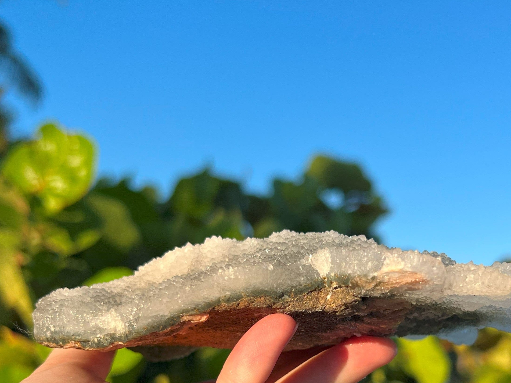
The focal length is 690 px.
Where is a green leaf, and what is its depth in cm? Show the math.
Position in the image: (52, 167)
Endpoints: (2, 169), (93, 166)
Apparent size = sqrt((93 - 2)**2 + (169 - 166)**2) = 91 px
Real size ~ 13.0 cm
Distance = focal length * real size / apparent size = 690 * 13.0 / 91 = 98.6 cm
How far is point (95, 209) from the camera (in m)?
1.018
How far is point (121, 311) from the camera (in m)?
0.525
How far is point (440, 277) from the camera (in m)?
0.519
